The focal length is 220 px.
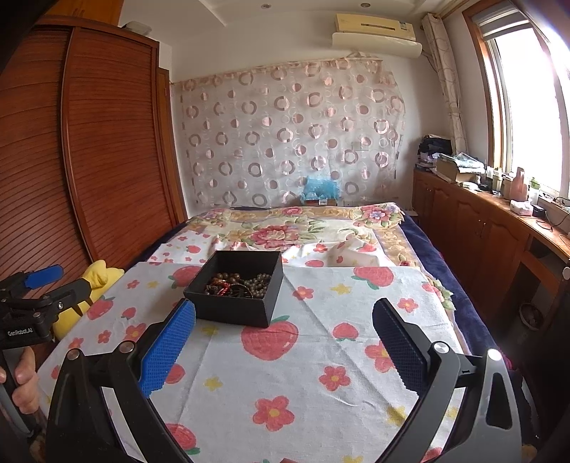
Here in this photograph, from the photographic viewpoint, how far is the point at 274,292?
33.4 cm

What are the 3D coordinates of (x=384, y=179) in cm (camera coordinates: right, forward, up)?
(98.1, 193.0, 59.5)

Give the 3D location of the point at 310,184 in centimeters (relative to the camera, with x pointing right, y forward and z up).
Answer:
(26.0, 209.1, 54.6)

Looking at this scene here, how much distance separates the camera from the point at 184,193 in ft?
7.499

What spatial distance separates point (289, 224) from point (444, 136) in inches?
74.91

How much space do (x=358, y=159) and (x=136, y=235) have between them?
1.917 meters

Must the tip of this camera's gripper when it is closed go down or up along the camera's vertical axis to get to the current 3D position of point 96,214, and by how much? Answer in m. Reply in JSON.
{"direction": "up", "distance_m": 0.154}

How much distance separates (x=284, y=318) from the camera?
12.19 inches

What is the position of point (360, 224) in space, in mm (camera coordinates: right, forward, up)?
(450, 1244, 92)

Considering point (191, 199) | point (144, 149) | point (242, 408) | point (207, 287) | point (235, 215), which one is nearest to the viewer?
point (242, 408)

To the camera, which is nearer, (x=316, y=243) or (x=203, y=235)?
(x=316, y=243)

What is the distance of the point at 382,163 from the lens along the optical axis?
1.869 metres

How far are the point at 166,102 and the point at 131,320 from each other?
232.3 centimetres

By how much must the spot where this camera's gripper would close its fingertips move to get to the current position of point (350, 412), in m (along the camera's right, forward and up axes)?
(0.069, 0.041, -0.144)

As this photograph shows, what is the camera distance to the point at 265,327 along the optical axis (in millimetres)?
295

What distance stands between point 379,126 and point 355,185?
64.1 cm

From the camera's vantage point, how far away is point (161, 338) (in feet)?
0.236

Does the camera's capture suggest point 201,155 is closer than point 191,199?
Yes

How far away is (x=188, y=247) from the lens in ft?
3.479

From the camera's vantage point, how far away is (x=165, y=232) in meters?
1.282

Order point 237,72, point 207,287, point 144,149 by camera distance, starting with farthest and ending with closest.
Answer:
1. point 237,72
2. point 144,149
3. point 207,287

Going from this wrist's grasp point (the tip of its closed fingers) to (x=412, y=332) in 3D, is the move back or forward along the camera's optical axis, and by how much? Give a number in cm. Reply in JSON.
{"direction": "back", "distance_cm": 5.8}

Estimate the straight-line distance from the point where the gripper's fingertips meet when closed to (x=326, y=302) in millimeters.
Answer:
222

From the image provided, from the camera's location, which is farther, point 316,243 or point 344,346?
point 316,243

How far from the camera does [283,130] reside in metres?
1.896

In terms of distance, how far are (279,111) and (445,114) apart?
1.729 meters

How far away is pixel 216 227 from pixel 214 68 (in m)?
1.729
